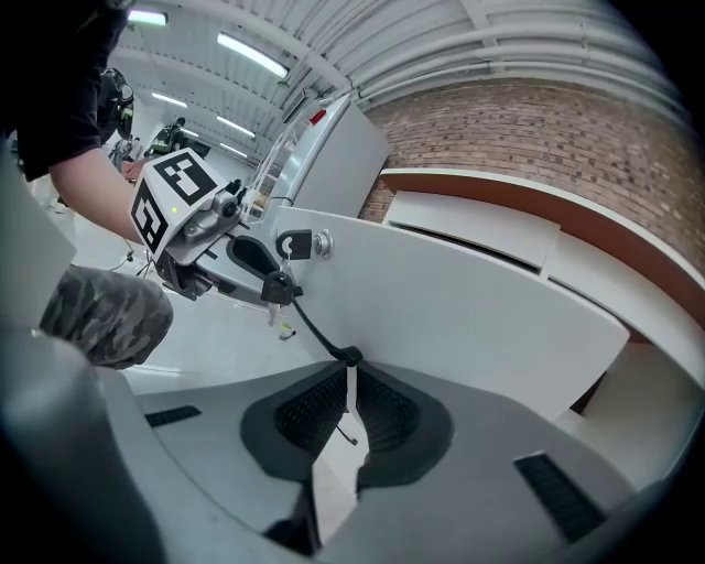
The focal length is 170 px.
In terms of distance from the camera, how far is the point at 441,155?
911 mm

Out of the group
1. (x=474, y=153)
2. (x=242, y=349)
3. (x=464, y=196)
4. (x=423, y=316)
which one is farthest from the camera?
(x=474, y=153)

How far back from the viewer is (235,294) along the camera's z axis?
152mm

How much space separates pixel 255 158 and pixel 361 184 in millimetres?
7326

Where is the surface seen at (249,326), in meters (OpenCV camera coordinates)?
(-0.522, 0.241, 0.765)

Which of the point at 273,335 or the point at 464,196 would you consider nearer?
the point at 464,196

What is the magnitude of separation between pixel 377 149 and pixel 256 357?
1542 mm

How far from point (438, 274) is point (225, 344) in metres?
0.800

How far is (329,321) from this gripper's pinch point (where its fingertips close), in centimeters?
3.7

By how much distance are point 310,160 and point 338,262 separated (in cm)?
104.5

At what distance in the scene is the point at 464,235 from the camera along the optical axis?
247 mm

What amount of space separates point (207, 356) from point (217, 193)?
63.6 centimetres

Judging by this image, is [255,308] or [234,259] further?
[255,308]

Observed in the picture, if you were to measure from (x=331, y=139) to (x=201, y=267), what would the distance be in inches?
45.07

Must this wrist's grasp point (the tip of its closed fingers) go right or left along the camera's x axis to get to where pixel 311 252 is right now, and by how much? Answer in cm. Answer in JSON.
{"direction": "left", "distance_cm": 2.8}

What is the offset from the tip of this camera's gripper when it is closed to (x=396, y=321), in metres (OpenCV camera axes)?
(0.034, -0.028, -0.010)

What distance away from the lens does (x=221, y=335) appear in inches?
23.82

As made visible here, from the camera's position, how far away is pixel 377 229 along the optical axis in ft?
0.330

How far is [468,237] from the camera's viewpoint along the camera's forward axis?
0.242 m

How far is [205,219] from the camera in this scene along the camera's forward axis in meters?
0.126

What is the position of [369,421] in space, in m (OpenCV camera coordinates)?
(0.011, 0.085, 0.083)

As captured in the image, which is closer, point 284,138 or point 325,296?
point 325,296

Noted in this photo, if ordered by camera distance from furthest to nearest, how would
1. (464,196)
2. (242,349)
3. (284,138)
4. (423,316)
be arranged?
(284,138)
(242,349)
(464,196)
(423,316)

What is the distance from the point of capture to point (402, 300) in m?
0.093

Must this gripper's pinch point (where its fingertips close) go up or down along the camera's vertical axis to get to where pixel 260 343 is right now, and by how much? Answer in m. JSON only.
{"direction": "down", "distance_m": 0.244}

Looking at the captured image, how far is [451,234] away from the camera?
0.865ft

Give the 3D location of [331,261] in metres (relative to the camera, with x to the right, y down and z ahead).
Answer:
(-0.016, -0.014, 0.129)
